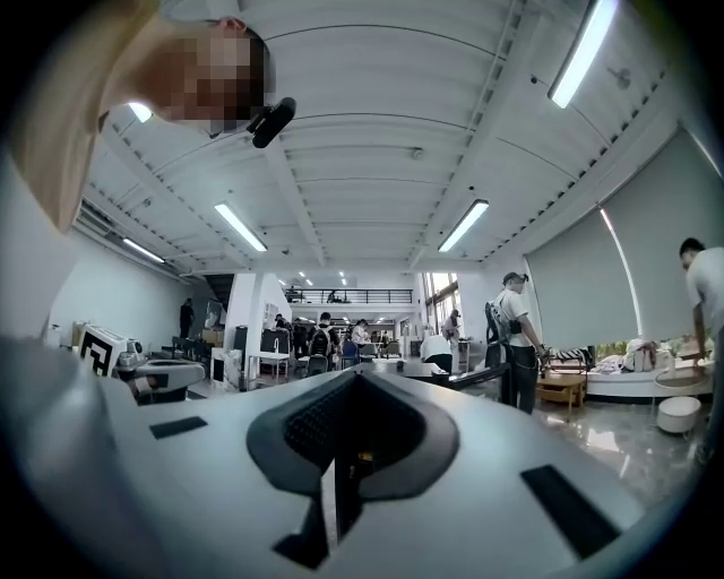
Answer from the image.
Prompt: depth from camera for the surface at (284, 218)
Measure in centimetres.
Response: 244.5 cm.

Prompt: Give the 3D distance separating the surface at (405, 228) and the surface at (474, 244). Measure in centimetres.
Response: 161.5 cm.

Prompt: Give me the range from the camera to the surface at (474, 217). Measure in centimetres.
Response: 179.0 cm.

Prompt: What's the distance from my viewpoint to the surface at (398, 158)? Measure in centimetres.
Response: 151.2 cm.

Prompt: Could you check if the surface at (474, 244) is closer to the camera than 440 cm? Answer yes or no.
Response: Yes.

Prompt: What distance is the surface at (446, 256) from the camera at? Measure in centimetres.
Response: 356.1 cm.

